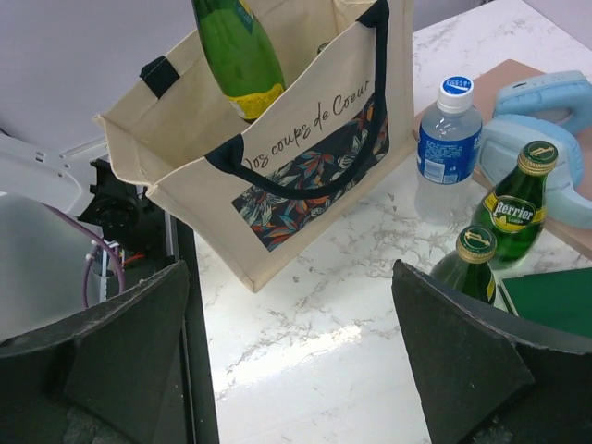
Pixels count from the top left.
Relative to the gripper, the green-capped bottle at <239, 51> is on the left.
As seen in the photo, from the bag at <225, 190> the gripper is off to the right.
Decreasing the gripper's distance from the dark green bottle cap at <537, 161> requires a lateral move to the right.
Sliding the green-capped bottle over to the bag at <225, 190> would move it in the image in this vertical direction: down.
